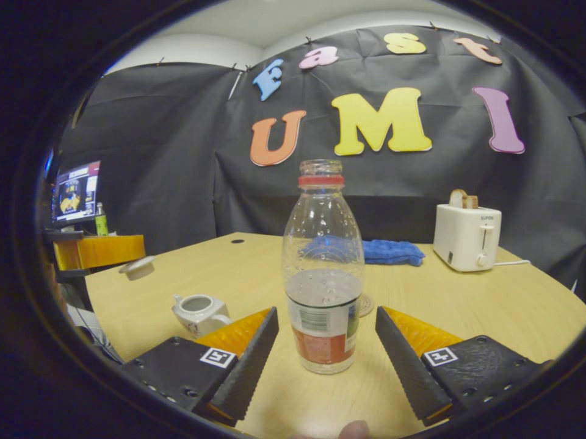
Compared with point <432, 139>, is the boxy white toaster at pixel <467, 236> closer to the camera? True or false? true
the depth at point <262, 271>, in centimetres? Point <262, 271> sits 48.2 cm from the camera.
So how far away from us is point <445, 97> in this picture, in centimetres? The distance from the camera to point <445, 97> is 40.5 cm.
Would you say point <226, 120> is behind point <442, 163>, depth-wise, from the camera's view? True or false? true
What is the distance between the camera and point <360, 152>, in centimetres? From where the picture was taken, point <360, 152> is about 64.5 cm away.
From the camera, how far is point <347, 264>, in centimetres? Seen from the camera, point <347, 264> lies at a depth of 12.1 cm.
